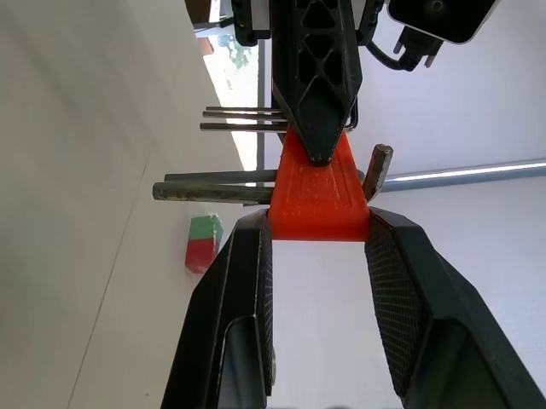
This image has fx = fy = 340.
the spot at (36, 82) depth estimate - 0.246 m
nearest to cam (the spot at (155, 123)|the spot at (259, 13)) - the spot at (259, 13)
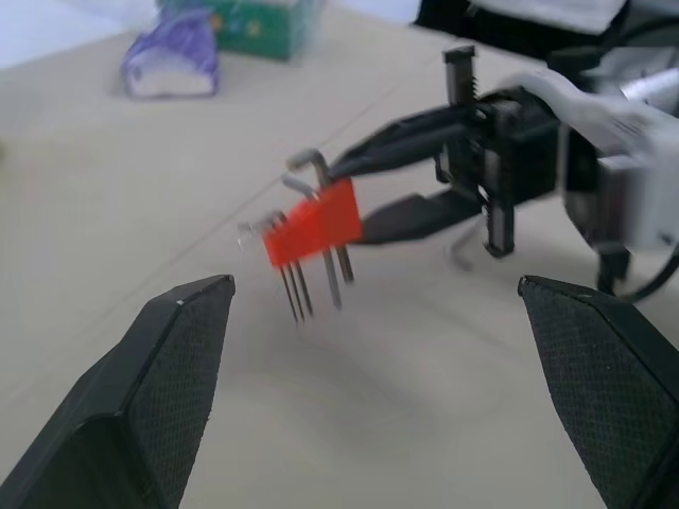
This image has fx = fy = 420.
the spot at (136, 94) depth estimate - 0.462 m
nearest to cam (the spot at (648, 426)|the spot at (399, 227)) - the spot at (648, 426)
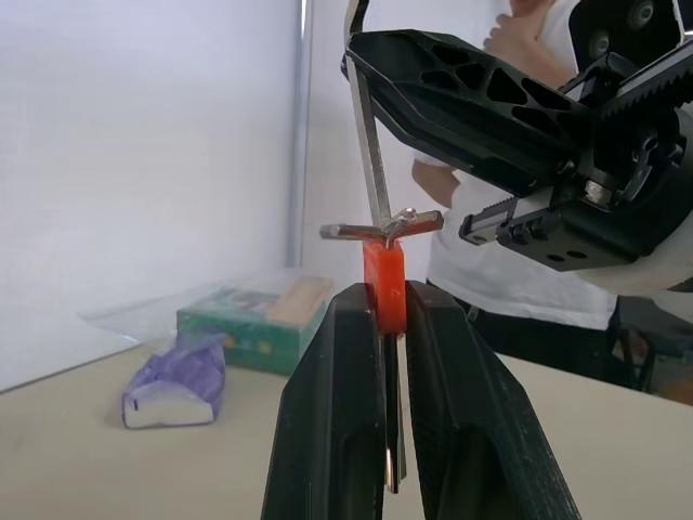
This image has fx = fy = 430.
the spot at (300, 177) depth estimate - 1.077 m
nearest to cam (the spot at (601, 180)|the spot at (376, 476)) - the spot at (376, 476)
